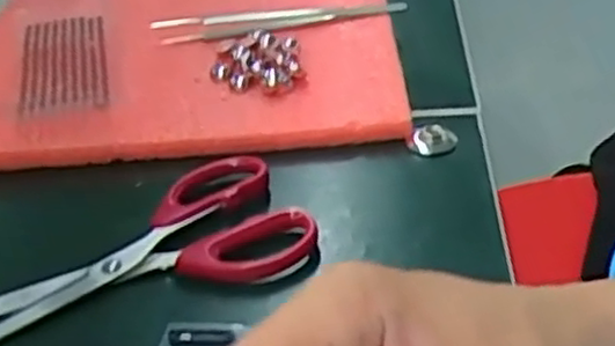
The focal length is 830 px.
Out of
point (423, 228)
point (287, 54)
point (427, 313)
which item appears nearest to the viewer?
point (427, 313)

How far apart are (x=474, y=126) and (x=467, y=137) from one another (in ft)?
0.05

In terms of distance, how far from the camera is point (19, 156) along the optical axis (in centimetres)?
42.5

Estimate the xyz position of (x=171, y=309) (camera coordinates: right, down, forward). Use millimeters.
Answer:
(-55, 56, 338)

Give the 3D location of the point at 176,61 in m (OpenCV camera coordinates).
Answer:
(-0.078, -0.066, 0.494)

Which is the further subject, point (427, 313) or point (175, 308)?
point (175, 308)

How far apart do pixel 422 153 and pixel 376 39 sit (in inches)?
4.10

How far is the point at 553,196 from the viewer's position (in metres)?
0.89

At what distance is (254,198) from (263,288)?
0.173 feet

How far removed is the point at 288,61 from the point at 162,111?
2.90 inches

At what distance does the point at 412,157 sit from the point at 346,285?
0.20 metres

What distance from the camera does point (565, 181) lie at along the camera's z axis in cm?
88.9

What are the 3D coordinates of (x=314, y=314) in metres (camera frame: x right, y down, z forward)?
(0.002, 0.037, 0.217)

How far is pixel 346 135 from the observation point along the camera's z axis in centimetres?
42.1

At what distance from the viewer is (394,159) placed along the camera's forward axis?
42.1 centimetres

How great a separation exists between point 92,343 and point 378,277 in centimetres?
14.5

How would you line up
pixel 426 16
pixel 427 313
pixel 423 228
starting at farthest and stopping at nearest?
pixel 426 16 > pixel 423 228 > pixel 427 313

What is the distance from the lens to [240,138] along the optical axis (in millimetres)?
423

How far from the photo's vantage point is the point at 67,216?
0.43 m

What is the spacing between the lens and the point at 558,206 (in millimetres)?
883

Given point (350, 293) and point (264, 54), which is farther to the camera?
point (264, 54)

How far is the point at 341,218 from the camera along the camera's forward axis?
37.7 centimetres

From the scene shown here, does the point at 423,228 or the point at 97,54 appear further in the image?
the point at 97,54
